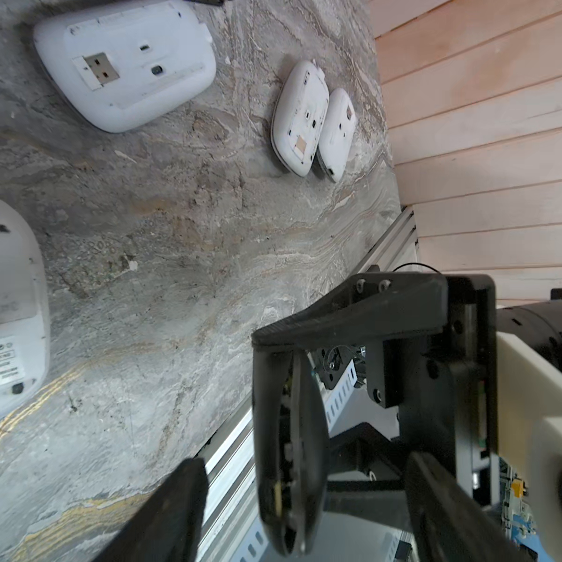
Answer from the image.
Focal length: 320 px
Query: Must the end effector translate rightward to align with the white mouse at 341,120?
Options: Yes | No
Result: Yes
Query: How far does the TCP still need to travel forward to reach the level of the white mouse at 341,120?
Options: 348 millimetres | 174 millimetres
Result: 348 millimetres
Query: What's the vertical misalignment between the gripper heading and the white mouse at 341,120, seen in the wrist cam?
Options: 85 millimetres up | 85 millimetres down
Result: 85 millimetres up
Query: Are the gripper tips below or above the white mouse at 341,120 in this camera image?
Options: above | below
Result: below
